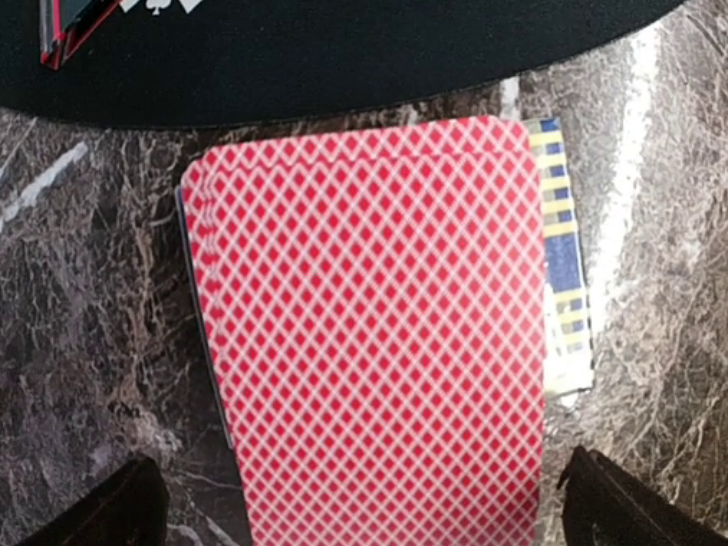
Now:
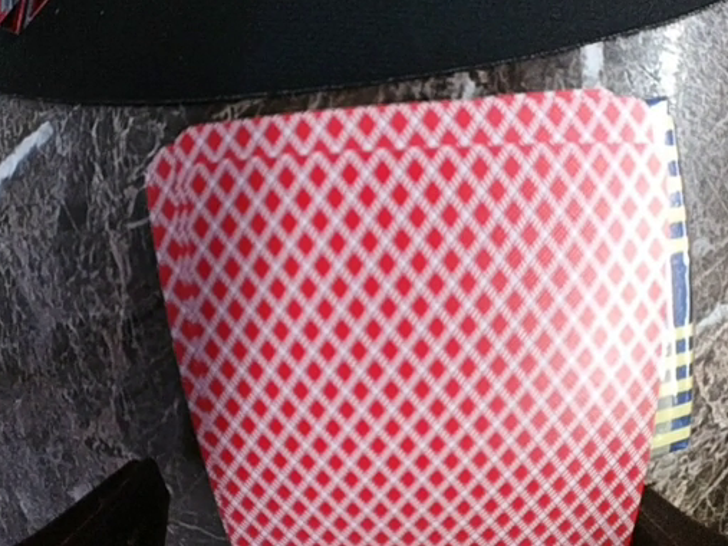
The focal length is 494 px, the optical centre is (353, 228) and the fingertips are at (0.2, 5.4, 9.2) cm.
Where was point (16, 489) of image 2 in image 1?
[40, 457]
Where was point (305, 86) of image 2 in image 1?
[289, 117]
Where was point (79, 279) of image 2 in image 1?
[109, 268]
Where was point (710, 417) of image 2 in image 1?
[626, 375]
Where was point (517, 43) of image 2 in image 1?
[449, 81]
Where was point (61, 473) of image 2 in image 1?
[83, 437]
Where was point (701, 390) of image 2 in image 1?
[615, 351]
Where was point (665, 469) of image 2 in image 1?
[590, 419]
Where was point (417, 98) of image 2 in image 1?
[372, 125]
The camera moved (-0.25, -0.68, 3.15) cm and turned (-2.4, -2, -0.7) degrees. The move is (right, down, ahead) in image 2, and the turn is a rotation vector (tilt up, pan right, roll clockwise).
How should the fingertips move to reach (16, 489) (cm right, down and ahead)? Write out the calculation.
Match in image 1: (40, 457)
Lens distortion: too large to triangulate
Estimated depth ≈ 11.3 cm
Right of the camera ≈ -10.5 cm
Down from the camera ≈ 8.1 cm
From the fingertips = (right, down, depth) − fingertips = (-10.5, 8.1, 11.3) − (0.2, 5.4, 9.2) = (-10.7, 2.7, 2.1) cm
If I closed now, would that point be between the fingertips? no
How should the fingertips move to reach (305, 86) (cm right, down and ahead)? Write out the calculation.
Match in image 1: (289, 117)
Lens distortion: small
With the camera's turn undone = (289, 117) rotated by (2.4, 2, 0.7) degrees = (307, 95)
Disparity in y = 95 − 86 = 9 px, too small to triangulate
Estimated depth ≈ 9.2 cm
Right of the camera = (x − centre x) × depth ÷ focal length = (305 − 353) × 9.2 ÷ 494 = -0.9 cm
Down from the camera = (y − centre y) × depth ÷ focal length = (86 − 228) × 9.2 ÷ 494 = -2.6 cm
From the fingertips = (right, down, depth) − fingertips = (-0.9, -2.6, 9.2) − (0.2, 5.4, 9.2) = (-1.1, -8.0, 0.0) cm
If I closed now, would that point be between the fingertips? no
